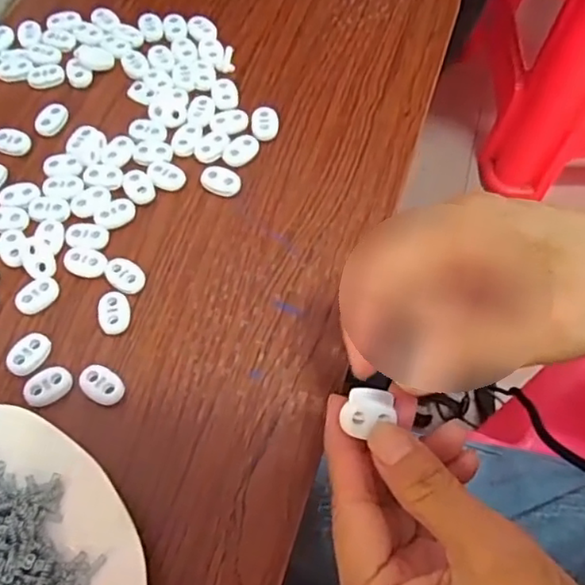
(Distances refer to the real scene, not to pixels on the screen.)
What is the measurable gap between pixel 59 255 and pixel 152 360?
8.0 cm

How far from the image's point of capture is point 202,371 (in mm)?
294

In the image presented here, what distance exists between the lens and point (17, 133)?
359 mm

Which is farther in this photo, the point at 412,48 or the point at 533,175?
the point at 533,175

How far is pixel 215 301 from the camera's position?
0.31 meters

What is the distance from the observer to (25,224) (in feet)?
1.08

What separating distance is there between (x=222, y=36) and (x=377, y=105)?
0.366 feet

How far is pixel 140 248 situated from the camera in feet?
1.07

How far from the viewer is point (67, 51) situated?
0.40m

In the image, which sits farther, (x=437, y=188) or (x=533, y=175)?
(x=437, y=188)

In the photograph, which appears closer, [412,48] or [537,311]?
[537,311]

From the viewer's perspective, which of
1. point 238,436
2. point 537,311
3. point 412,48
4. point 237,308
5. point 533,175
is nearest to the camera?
point 537,311

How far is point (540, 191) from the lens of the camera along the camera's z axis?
100.6cm

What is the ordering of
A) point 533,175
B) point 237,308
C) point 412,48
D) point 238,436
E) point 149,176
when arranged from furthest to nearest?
point 533,175 > point 412,48 > point 149,176 > point 237,308 > point 238,436

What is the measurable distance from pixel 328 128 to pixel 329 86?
0.140 ft

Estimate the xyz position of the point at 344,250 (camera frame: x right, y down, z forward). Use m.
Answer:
(0.027, -0.022, 0.333)

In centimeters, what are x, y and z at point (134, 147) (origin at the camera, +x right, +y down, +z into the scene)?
(-9.1, -8.3, 35.8)

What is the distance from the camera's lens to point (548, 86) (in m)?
0.92

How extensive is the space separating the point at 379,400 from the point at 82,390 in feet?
0.45

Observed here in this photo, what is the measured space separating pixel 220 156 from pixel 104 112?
3.16 inches

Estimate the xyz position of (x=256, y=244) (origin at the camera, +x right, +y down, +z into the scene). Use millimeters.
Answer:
(-19, -25, 331)

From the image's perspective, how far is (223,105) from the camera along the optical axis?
37.5 cm

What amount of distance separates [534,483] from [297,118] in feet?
0.85
